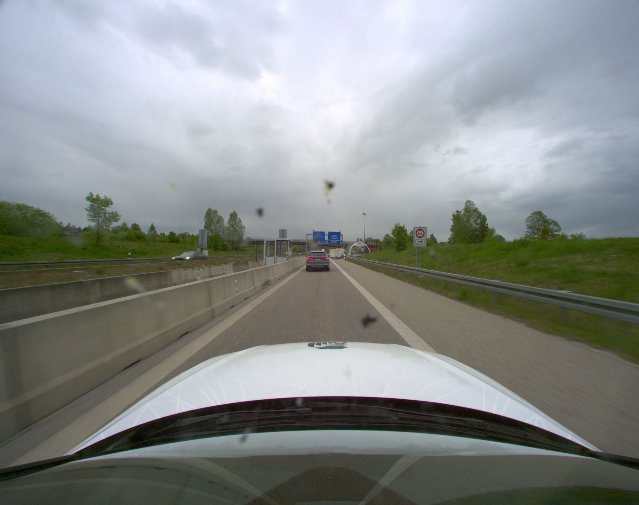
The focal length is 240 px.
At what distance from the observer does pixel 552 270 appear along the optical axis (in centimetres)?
960

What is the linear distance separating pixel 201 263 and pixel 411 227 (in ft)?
49.1

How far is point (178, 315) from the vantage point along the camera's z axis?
174 inches

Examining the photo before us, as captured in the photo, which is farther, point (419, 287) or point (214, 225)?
point (214, 225)

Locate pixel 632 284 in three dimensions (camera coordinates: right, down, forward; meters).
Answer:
(8.70, 0.94, 6.75)

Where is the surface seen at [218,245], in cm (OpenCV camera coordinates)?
(-3098, -145, 6991)

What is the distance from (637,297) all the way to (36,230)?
158 feet

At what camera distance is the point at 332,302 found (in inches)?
286

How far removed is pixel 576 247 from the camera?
11.8 m

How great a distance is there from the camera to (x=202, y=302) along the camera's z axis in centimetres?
534

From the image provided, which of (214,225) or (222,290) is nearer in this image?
(222,290)

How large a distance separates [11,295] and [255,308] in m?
4.93

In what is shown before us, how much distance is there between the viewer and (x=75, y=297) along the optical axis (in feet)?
20.6

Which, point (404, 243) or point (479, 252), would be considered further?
point (404, 243)

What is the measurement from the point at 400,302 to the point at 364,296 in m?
1.42

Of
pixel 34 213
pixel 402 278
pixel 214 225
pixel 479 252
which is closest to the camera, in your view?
pixel 402 278

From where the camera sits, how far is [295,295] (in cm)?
856

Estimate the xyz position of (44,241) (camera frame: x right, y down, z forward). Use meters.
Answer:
(-31.09, -1.07, 26.61)

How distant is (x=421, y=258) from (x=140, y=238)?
63776 mm

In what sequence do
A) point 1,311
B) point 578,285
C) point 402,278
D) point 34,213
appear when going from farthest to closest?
point 34,213 → point 402,278 → point 578,285 → point 1,311

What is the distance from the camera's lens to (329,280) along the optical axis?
42.3ft

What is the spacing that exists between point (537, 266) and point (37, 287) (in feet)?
56.0

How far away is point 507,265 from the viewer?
13264mm
